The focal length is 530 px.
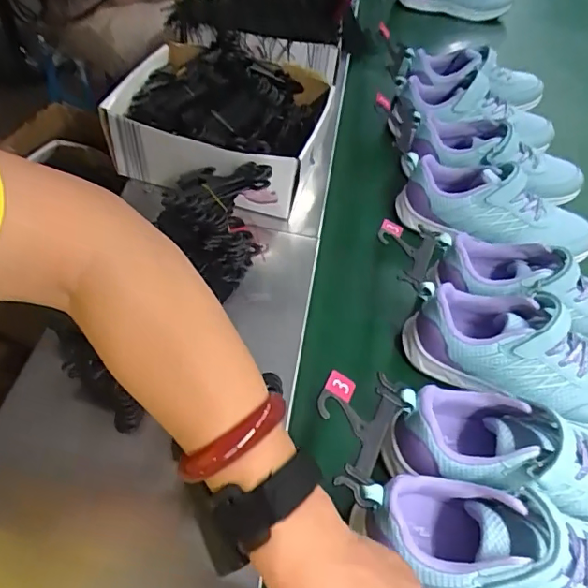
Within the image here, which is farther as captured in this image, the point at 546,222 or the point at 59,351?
the point at 546,222

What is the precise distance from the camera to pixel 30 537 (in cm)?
44.5

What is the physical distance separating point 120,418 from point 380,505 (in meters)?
0.222

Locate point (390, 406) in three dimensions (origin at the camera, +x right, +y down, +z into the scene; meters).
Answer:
(0.077, 0.090, 0.423)

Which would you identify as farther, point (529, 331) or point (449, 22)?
point (449, 22)

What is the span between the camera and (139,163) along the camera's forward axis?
62.8 centimetres

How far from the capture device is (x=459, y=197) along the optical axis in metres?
0.636

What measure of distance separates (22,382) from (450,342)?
0.394 metres

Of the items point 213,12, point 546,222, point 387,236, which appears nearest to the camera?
point 387,236

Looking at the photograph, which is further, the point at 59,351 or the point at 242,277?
the point at 242,277

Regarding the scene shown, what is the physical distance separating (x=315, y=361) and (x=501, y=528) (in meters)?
0.384

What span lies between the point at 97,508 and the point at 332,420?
34.1 centimetres

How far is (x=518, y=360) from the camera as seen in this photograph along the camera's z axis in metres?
0.495

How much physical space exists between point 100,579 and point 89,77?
4.171 feet

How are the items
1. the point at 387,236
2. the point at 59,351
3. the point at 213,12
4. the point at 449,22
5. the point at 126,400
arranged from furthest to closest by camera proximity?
the point at 449,22
the point at 213,12
the point at 387,236
the point at 59,351
the point at 126,400

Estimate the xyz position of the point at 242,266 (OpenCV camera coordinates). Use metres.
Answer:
(-0.053, -0.029, 0.551)

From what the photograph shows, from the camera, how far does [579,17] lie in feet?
3.404

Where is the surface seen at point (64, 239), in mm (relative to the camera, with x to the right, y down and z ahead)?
(-114, -27, 264)

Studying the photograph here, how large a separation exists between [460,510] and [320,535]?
191mm

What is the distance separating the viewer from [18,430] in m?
0.471

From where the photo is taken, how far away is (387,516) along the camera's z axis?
1.235 feet

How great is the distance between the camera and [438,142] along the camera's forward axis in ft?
2.322

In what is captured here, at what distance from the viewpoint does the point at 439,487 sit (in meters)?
0.413
